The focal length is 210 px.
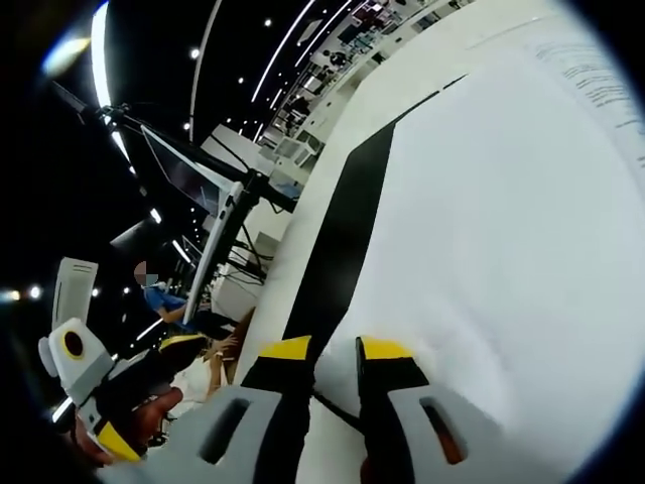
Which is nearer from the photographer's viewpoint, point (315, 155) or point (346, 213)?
point (346, 213)

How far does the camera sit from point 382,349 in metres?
0.098

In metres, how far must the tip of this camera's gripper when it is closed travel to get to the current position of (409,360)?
0.054

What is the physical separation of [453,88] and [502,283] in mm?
209

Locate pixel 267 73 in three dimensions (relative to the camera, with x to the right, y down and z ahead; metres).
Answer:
(-1.546, -4.297, 3.797)

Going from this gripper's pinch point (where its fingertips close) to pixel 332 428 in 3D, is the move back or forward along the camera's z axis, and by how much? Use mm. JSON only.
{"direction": "back", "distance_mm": 23}

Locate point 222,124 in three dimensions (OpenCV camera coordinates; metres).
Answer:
(-2.604, -2.956, 4.049)

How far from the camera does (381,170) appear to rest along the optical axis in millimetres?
208

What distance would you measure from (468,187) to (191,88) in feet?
12.768

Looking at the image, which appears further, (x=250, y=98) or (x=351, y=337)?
(x=250, y=98)

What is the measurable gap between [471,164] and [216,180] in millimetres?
354

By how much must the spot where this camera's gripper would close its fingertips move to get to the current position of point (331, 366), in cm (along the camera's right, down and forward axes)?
(-0.3, 2.2, 0.8)

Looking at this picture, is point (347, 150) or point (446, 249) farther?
point (347, 150)

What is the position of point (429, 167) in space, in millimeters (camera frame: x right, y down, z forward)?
(75, -60, 141)

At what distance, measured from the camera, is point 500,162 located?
84mm

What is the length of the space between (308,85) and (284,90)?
621mm

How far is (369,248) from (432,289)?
74mm

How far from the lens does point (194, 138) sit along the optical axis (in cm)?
344.2

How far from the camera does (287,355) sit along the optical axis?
0.274ft

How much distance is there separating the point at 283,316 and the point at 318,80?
18.800ft

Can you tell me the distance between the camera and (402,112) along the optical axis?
233mm

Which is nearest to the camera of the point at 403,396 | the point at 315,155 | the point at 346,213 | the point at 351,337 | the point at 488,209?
the point at 403,396

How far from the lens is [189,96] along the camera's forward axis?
2335 millimetres

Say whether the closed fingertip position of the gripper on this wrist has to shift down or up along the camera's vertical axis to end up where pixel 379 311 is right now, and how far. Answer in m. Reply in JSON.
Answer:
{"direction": "up", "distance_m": 0.023}

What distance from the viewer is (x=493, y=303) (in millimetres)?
66

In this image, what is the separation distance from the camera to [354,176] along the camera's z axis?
26.5 cm

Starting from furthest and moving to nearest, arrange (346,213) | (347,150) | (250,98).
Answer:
(250,98) → (347,150) → (346,213)
